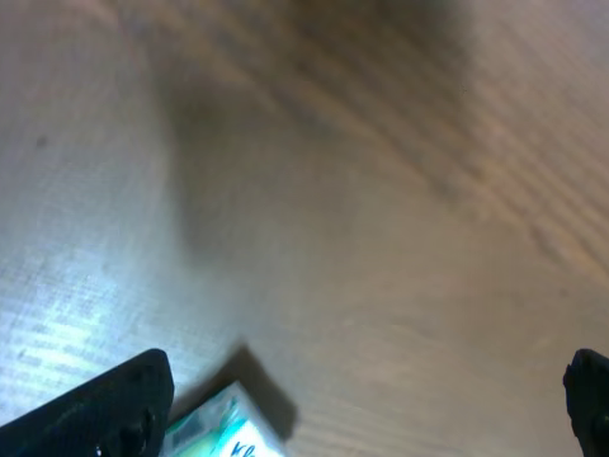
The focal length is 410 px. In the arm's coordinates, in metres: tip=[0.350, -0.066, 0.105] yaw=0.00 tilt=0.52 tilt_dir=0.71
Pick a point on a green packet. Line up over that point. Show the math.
Green packet: pixel (225, 429)
Spot straight below the gripper: (266, 269)
Offset right in the image ≈ -0.024 m
Offset up in the image ≈ -0.062 m
Image right, in the arm's axes = (cos(yaw), sin(yaw)) = (cos(0.00), sin(0.00)) = (1.000, 0.000)
Image up, in the arm's axes = (-sin(yaw), cos(yaw)) = (0.000, 1.000)
Move = offset right × image right + offset up × image up = -0.024 × (1.000, 0.000) + (-0.062) × (0.000, 1.000) = (-0.024, -0.062) m
Target = tip + move = (0.350, -0.066) + (-0.024, -0.062) = (0.326, -0.128) m
Distance to move = √((-0.024)² + (-0.062)²) = 0.066 m
Lined up before the move (within 0.02 m)? 0.066 ≥ 0.02, so no
